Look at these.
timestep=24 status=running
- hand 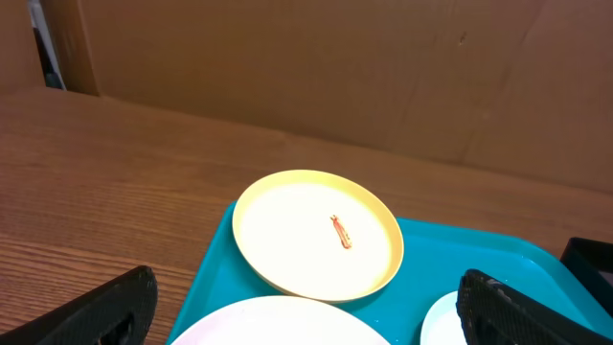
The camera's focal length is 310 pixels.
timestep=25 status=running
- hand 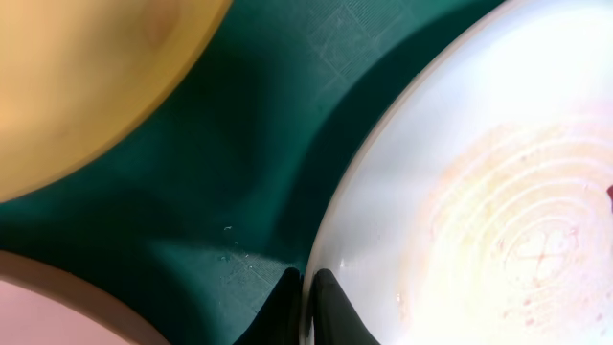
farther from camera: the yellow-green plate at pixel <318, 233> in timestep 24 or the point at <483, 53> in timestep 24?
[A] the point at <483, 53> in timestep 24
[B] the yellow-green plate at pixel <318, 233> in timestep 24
[A] the point at <483, 53> in timestep 24
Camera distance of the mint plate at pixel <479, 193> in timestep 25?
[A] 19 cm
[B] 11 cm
[B] 11 cm
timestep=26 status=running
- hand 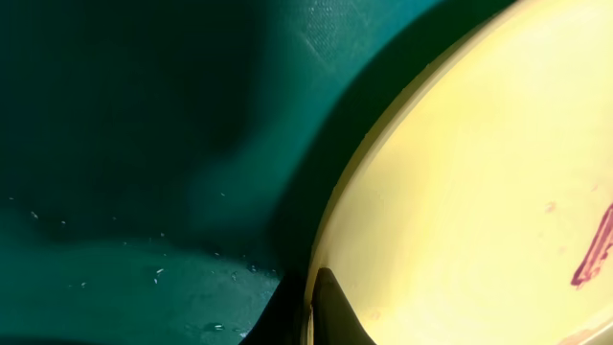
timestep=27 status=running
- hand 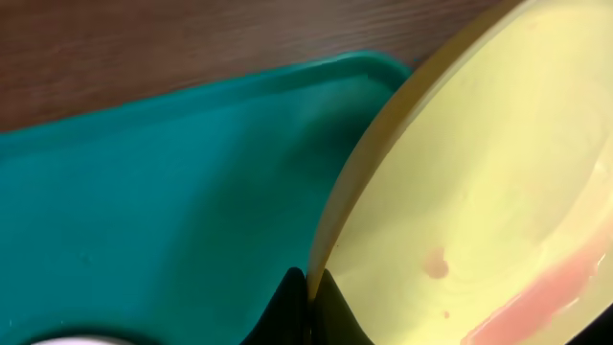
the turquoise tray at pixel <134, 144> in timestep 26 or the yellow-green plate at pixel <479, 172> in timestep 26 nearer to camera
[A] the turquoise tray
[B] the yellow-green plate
[A] the turquoise tray
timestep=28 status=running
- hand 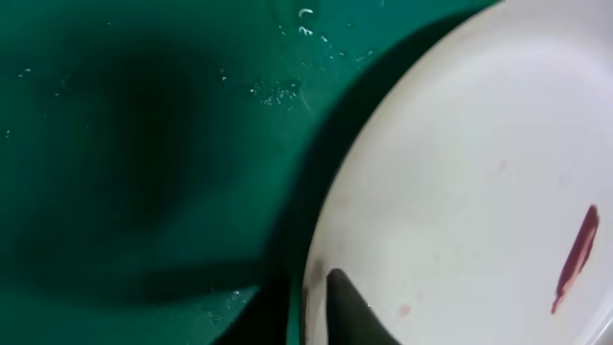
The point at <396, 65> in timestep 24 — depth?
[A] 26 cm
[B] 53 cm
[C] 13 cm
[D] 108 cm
[B] 53 cm
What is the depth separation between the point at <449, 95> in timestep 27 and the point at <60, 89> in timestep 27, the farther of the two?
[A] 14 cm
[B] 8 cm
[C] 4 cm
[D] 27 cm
[A] 14 cm
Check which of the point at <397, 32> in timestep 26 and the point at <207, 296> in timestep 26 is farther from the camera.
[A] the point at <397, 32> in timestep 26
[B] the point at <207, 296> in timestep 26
[B] the point at <207, 296> in timestep 26
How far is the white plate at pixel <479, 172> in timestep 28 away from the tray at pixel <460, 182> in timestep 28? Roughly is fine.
1 cm
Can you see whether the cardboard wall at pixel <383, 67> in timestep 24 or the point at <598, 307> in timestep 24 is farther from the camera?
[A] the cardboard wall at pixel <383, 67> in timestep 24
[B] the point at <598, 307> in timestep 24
[A] the cardboard wall at pixel <383, 67> in timestep 24
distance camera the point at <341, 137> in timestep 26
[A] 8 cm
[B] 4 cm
[A] 8 cm
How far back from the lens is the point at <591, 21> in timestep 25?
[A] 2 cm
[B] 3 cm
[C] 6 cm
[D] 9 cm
[D] 9 cm
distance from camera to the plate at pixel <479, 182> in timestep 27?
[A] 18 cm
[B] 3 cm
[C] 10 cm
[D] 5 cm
[C] 10 cm
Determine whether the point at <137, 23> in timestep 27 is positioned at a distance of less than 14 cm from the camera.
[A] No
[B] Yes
[A] No
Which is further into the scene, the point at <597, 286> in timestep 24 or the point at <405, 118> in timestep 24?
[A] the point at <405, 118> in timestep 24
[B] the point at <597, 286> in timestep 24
[A] the point at <405, 118> in timestep 24
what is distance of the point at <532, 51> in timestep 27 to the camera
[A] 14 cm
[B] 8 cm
[B] 8 cm
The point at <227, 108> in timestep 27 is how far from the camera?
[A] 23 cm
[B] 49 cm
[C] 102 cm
[A] 23 cm
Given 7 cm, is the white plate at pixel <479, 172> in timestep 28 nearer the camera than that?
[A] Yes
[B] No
[B] No
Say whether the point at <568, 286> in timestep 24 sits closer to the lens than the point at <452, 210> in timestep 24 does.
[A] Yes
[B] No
[A] Yes
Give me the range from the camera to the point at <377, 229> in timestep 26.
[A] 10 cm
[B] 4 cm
[A] 10 cm
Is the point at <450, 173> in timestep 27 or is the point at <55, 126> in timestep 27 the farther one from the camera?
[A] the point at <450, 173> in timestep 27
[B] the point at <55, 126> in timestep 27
[B] the point at <55, 126> in timestep 27
